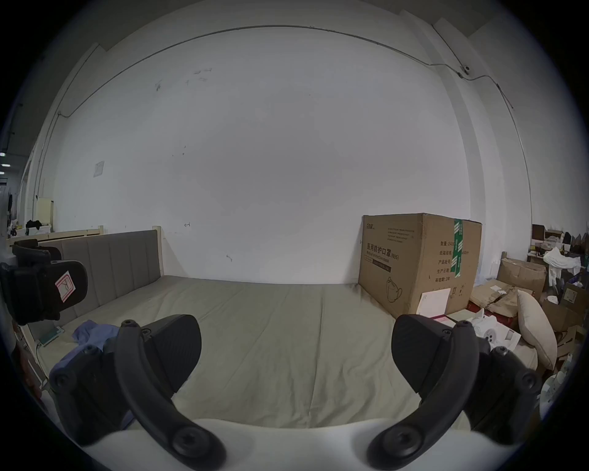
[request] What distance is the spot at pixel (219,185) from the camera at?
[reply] 1093 mm
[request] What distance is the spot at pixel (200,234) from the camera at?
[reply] 1115 mm
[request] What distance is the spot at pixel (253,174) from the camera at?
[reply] 1101 mm
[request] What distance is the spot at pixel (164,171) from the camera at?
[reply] 1054 mm
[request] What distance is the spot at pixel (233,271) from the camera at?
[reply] 1149 mm
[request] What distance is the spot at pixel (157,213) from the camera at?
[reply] 1079 mm
